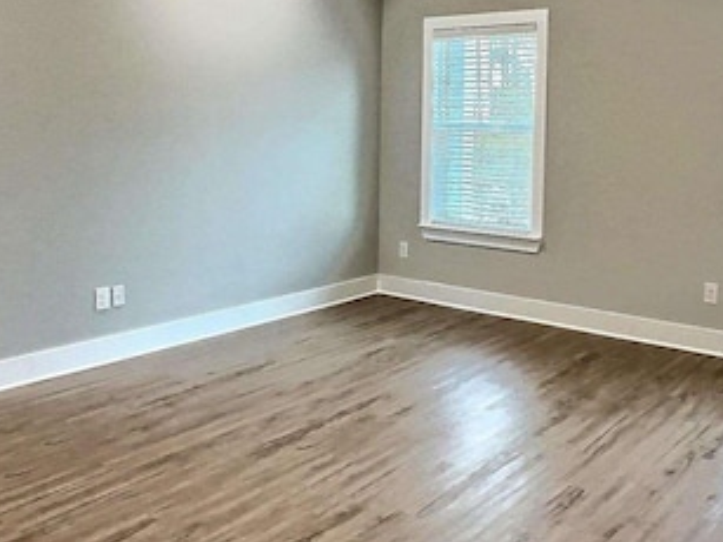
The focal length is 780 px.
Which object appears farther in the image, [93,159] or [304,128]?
[304,128]

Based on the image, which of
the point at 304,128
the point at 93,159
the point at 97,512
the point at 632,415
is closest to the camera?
the point at 97,512

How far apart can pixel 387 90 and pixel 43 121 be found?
2640mm

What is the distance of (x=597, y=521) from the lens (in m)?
2.74

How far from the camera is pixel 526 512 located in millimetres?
2823

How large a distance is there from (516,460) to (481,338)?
1777 millimetres

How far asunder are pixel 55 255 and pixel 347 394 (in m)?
1.69

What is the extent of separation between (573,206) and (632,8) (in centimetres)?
133

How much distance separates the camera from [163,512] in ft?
9.58

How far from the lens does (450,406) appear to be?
3.82 m

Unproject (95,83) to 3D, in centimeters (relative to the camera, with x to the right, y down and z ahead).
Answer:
(-141, -102, 426)

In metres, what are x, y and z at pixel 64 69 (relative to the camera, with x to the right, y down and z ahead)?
(-1.52, -1.06, 4.13)

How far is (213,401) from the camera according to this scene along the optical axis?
397 centimetres

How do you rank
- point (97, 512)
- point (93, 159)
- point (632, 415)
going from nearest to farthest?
point (97, 512)
point (632, 415)
point (93, 159)

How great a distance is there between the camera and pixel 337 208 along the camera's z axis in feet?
19.0

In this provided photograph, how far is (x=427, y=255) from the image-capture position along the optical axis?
5916 mm

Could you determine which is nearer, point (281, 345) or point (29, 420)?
point (29, 420)

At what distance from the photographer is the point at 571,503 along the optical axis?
2.87 meters

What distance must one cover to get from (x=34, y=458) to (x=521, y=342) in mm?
2734

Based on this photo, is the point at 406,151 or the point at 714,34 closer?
the point at 714,34

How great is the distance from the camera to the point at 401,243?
605 centimetres

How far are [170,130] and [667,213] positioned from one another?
3031mm

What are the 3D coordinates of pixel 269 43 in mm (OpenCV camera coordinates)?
(-596, -1504, 5076)
